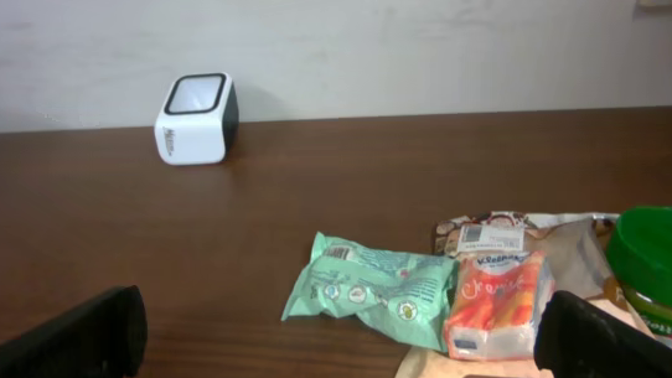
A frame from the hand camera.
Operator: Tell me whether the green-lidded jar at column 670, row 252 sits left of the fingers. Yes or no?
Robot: No.
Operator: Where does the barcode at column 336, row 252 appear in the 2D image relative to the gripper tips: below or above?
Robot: Above.
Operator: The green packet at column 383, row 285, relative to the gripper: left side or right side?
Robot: right
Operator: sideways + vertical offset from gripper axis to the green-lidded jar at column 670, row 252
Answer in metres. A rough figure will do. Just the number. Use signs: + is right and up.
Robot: 0.18, -0.06
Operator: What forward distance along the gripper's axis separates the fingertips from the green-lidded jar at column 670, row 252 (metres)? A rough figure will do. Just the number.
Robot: 0.11
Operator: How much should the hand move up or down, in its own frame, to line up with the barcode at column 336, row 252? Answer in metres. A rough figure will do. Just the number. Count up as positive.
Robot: -0.12
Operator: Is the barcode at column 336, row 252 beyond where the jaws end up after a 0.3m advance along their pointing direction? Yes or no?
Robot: No.
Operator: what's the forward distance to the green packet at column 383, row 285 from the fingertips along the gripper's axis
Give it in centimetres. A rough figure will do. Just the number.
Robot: 14
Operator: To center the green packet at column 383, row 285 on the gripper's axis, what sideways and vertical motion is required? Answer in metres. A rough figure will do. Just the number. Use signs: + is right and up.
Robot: 0.03, -0.12
